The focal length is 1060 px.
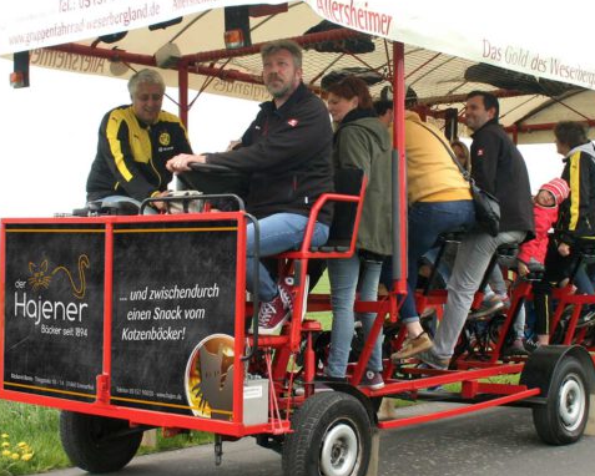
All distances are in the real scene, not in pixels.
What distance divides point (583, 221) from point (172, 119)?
352 cm

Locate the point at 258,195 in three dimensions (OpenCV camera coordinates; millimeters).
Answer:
(-223, -249, 6147)

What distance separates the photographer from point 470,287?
295 inches

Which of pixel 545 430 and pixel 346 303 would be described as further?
pixel 545 430

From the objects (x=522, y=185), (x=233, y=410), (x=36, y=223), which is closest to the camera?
(x=233, y=410)

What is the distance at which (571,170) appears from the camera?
8.76 m

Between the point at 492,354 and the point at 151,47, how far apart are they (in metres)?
3.67

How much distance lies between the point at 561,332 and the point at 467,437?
1.51 meters

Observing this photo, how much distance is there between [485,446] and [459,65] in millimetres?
3253

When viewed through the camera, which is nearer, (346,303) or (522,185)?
(346,303)

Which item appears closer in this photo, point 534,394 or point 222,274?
point 222,274

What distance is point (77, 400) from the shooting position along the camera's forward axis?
6097mm

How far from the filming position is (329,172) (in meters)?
6.13

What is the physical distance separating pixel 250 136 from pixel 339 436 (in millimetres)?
2037

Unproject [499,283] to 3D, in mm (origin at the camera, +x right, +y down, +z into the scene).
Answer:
(1632, 367, 8555)

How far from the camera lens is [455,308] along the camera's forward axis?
7462 mm

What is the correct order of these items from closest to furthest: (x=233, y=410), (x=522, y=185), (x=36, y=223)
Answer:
(x=233, y=410), (x=36, y=223), (x=522, y=185)

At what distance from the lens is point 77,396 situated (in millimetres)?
6096

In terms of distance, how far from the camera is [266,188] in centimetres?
613

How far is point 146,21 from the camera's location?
5657 mm

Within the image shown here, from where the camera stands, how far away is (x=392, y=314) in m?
6.55

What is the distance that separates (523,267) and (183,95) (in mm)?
2998

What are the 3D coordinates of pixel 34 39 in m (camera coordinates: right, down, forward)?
(-1.57, -1.19, 6.40)
